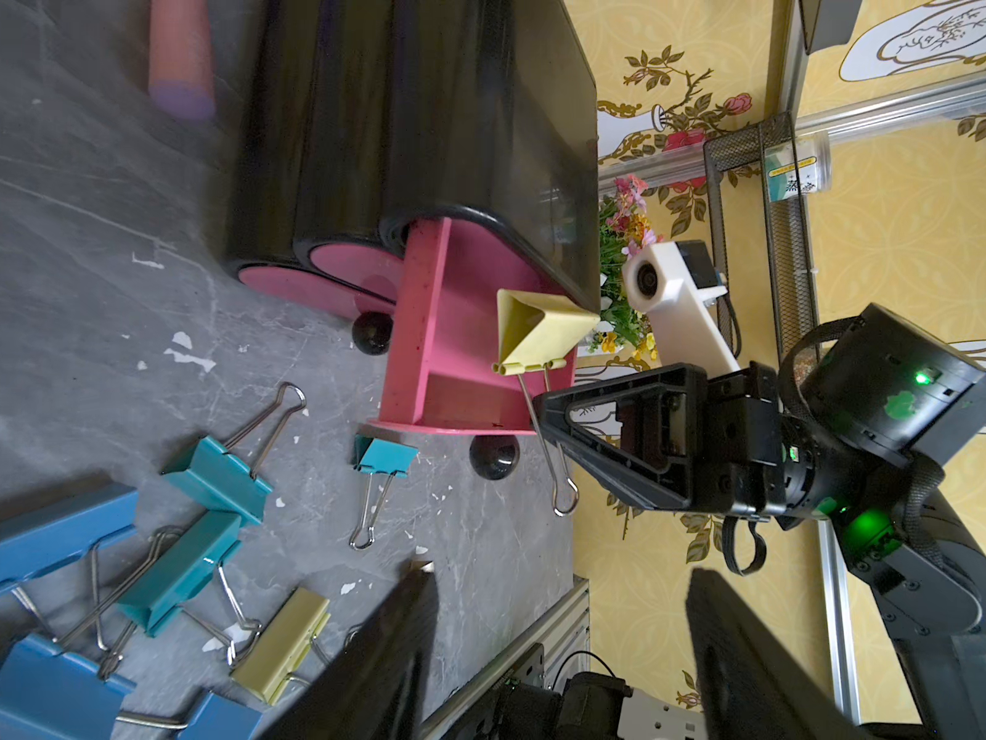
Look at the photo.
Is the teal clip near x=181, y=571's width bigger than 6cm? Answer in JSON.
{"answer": false}
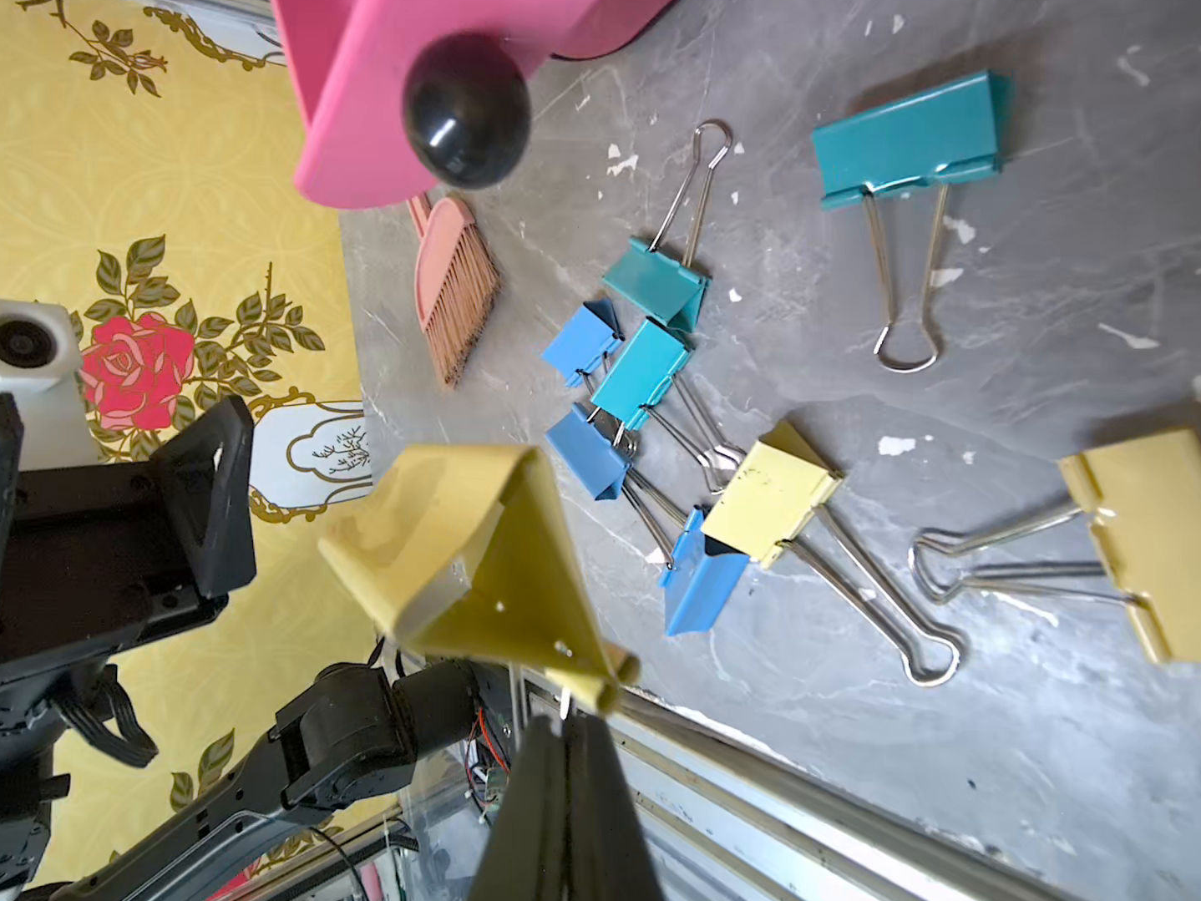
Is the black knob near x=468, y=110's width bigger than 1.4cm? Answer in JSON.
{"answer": true}
